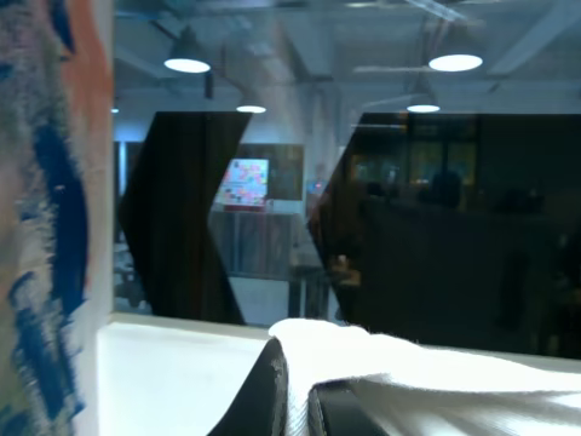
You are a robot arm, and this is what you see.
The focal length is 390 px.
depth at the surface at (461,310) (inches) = 28.5
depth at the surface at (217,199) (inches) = 31.1
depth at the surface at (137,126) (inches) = 31.8
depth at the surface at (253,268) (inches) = 31.1
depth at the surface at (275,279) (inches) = 30.8
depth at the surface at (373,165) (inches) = 28.7
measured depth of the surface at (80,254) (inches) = 29.6
